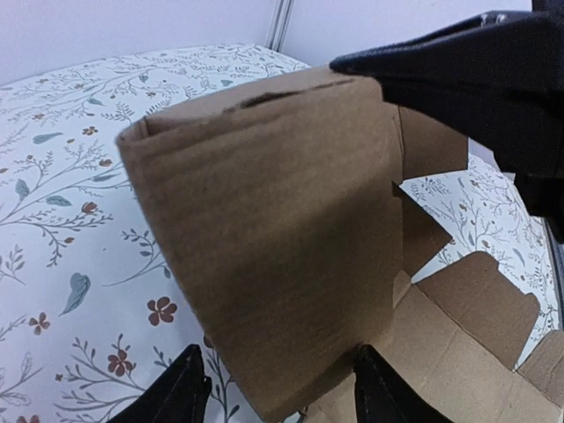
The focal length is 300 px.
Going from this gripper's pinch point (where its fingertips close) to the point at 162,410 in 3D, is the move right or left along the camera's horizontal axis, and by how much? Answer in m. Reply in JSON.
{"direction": "left", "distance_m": 0.028}

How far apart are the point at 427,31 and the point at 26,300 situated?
0.686 meters

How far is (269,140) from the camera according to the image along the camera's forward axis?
5.7 centimetres

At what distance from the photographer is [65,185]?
0.186 metres

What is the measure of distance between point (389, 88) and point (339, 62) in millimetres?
20

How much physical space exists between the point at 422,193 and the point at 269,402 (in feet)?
0.923

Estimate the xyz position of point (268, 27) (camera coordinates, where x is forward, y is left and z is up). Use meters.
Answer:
(0.659, 0.027, 0.446)

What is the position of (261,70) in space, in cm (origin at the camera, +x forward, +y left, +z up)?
(48.4, 3.1, 23.5)

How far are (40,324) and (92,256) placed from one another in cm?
5.2

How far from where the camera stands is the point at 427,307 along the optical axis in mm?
184

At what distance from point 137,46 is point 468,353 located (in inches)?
23.80

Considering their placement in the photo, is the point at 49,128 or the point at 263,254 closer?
the point at 263,254

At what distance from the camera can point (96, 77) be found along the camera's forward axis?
339 mm

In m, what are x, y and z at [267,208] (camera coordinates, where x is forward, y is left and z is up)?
(0.060, 0.002, 0.000)

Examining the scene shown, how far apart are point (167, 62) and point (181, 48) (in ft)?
0.352

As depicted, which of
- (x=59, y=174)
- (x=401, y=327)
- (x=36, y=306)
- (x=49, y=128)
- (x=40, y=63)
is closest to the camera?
(x=36, y=306)

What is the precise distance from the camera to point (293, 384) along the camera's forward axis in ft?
0.270

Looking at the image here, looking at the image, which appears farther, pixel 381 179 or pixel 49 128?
pixel 49 128

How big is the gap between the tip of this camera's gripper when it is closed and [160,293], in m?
0.085

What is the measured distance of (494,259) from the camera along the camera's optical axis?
0.803 ft

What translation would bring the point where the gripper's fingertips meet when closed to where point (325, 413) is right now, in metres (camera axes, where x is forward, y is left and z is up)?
(0.026, -0.022, -0.046)

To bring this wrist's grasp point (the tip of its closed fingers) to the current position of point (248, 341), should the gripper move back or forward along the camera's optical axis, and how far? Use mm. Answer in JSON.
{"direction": "back", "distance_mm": 25}

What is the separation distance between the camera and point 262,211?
0.060 m

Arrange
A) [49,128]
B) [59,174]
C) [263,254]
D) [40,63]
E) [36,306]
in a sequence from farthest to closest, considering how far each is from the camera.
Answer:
[40,63], [49,128], [59,174], [36,306], [263,254]

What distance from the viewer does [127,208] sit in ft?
0.612

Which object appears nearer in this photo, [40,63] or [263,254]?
[263,254]

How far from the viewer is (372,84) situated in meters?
0.070
